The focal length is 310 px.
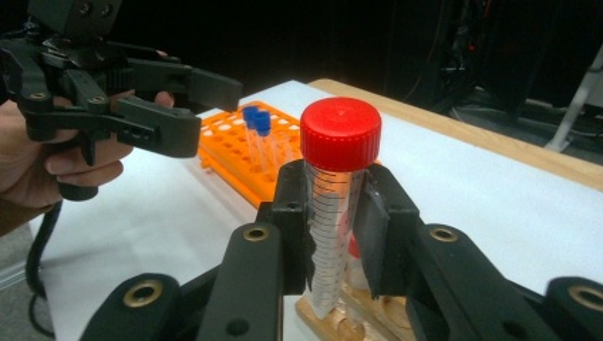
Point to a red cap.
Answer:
(340, 132)

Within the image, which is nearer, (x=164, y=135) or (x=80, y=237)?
(x=164, y=135)

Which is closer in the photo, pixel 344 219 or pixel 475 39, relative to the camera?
pixel 344 219

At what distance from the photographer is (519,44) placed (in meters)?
1.515

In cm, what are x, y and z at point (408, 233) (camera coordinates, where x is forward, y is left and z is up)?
(7.1, -2.5, -1.5)

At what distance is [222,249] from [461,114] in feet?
6.229

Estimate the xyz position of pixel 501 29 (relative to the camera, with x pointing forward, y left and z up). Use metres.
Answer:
(1.720, -1.123, 0.792)

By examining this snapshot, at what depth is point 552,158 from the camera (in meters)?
0.436

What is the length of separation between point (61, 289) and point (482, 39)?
2252 mm

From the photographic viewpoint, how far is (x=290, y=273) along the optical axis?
0.076m

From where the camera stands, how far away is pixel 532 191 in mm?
356

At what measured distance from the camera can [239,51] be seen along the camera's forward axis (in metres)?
1.281

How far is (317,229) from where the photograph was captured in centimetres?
8.8

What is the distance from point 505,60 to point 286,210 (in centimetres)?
201.6

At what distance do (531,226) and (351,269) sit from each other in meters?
0.258

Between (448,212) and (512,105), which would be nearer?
(448,212)

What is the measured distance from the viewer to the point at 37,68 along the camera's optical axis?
15.6cm

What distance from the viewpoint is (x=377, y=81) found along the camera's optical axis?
165.8 centimetres
